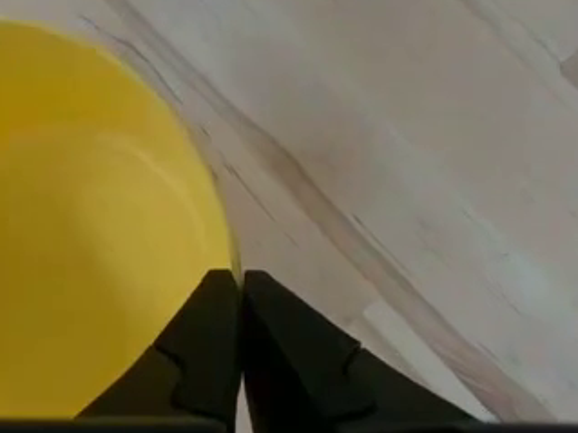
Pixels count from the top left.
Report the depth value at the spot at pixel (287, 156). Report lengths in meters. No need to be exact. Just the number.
0.22
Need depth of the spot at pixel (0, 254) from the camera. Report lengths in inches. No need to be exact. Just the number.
6
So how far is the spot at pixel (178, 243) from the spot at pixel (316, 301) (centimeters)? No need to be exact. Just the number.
9
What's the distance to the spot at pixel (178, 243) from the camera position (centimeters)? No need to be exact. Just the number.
14
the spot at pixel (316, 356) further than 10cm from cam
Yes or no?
no
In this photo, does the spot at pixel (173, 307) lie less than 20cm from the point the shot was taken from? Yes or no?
yes
